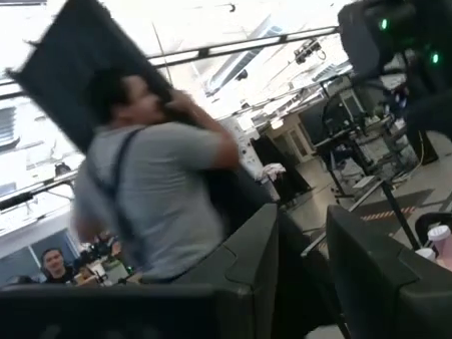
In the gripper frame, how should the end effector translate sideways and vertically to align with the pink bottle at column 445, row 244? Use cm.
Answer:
23 right, 21 down
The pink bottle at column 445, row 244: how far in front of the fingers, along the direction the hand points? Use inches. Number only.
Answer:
11
